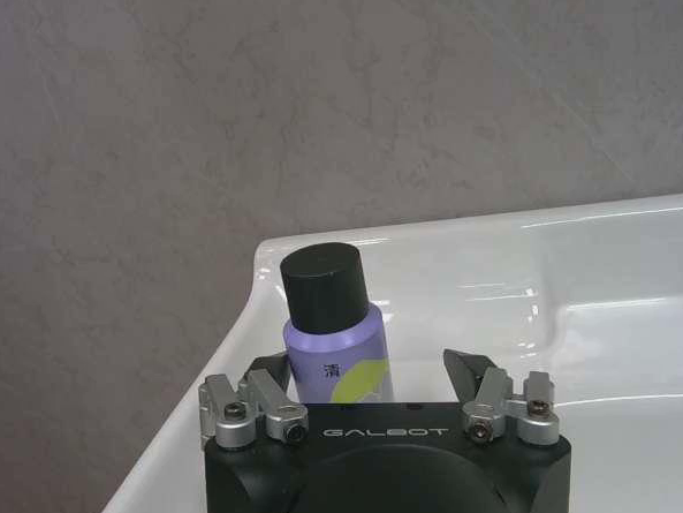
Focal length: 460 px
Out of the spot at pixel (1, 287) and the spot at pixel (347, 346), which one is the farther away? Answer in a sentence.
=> The spot at pixel (1, 287) is deeper.
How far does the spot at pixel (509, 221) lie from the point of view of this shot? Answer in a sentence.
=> Its depth is about 12.7 in.
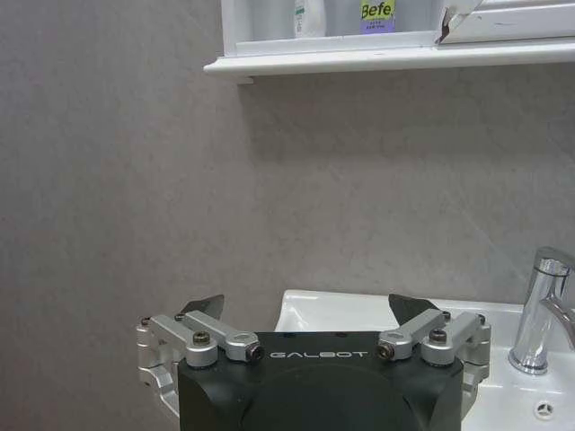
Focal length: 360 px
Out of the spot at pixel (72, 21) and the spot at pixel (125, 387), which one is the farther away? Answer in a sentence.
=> The spot at pixel (125, 387) is deeper.
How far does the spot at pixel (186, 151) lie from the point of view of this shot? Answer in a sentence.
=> Its depth is about 24.5 in.
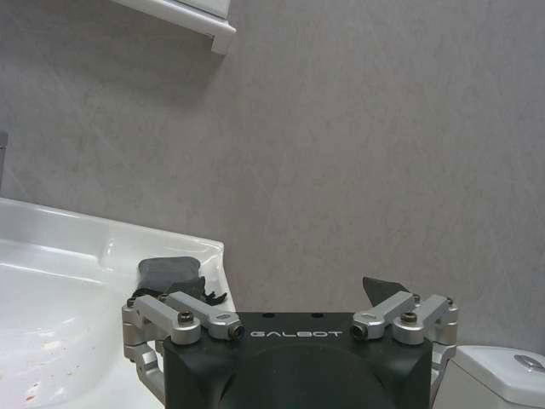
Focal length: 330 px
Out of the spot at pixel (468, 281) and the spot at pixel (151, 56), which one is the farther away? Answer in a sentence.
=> The spot at pixel (468, 281) is deeper.
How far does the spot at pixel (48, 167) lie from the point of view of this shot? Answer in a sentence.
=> Its depth is about 23.4 in.
